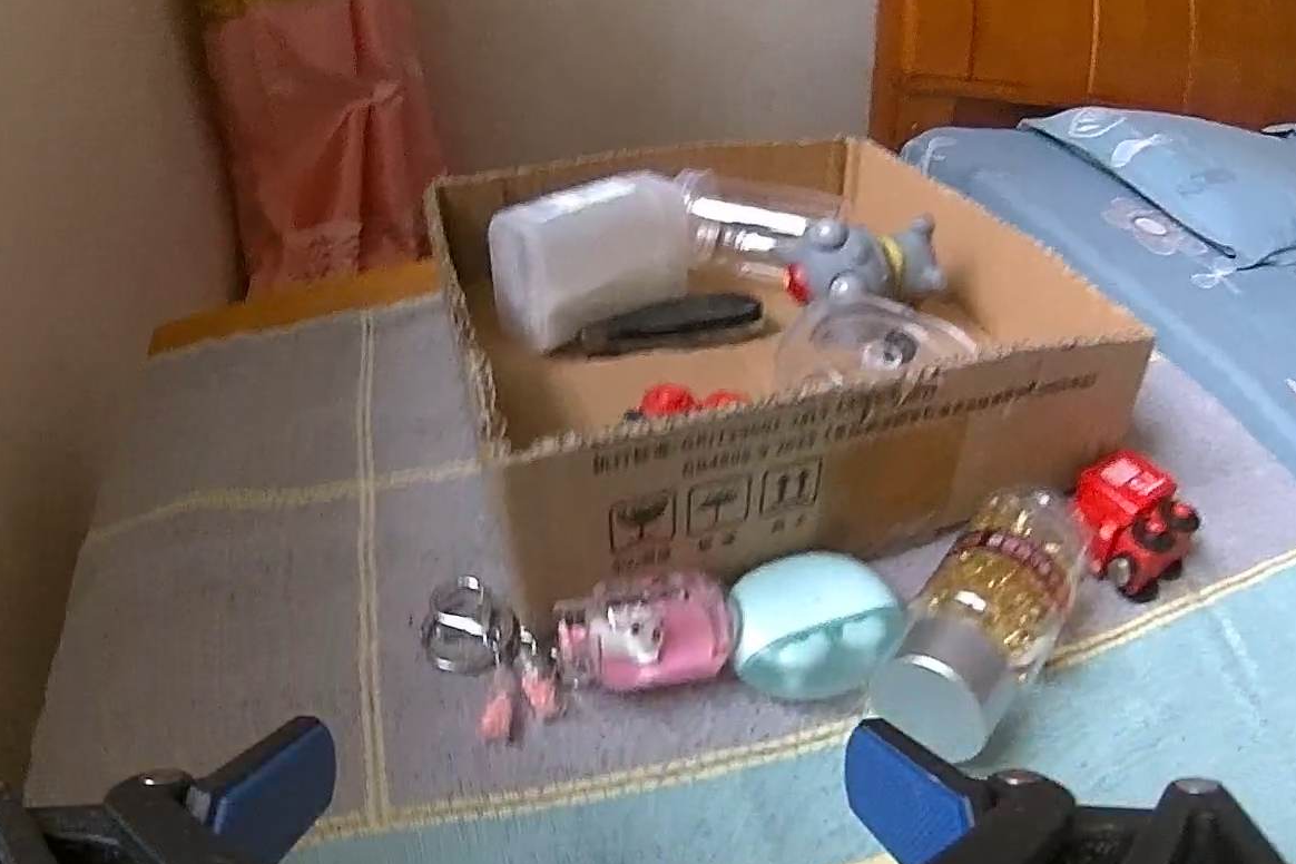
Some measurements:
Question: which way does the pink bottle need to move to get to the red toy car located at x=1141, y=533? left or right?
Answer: right

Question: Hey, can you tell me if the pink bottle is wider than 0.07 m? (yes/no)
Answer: No.

